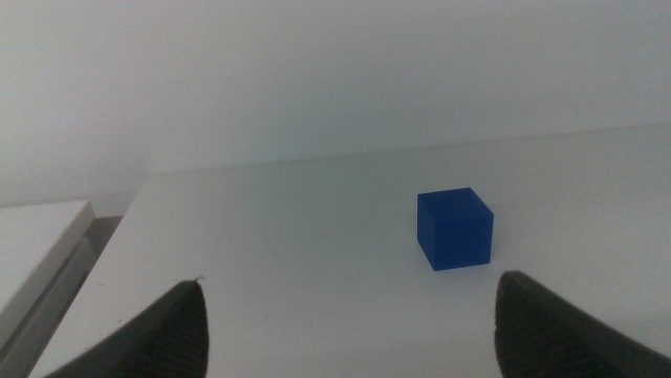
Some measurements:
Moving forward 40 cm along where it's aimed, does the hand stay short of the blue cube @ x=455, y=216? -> No.
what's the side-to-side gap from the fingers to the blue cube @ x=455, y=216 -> 0.09 m right.
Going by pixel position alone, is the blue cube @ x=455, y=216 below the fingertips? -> No.
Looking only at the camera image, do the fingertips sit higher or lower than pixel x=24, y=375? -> Higher.
